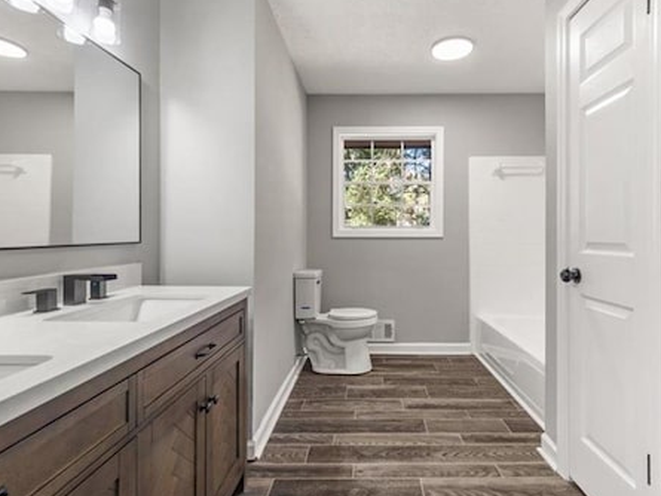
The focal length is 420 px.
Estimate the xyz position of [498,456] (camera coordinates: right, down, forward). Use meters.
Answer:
(0.82, 1.02, 1.97)

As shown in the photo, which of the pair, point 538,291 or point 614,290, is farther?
point 538,291

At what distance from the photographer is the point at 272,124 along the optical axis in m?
2.54

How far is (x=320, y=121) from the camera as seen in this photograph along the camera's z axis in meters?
4.03

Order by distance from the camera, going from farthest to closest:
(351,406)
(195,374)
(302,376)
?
(302,376) → (351,406) → (195,374)

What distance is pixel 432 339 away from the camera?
12.8 feet

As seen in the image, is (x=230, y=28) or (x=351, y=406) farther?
(x=351, y=406)

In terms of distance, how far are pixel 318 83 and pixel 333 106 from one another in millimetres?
327

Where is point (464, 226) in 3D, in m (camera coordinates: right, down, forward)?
(1.27, -0.20, 3.90)

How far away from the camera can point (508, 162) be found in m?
3.86

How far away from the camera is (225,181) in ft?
6.95

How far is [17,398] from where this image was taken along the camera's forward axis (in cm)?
63

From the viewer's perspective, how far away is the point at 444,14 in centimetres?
254

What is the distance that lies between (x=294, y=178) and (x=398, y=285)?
4.61 ft

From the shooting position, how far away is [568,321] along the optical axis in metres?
1.75

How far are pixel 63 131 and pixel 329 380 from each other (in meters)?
2.31

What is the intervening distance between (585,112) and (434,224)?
2.31 metres

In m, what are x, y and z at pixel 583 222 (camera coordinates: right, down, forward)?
(1.04, -0.11, 1.66)

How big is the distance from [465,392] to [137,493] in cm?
240

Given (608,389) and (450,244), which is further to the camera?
(450,244)

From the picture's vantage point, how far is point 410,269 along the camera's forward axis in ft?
12.9

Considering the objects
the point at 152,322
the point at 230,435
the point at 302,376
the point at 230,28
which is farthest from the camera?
the point at 302,376

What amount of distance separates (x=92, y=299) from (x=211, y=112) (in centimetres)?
104
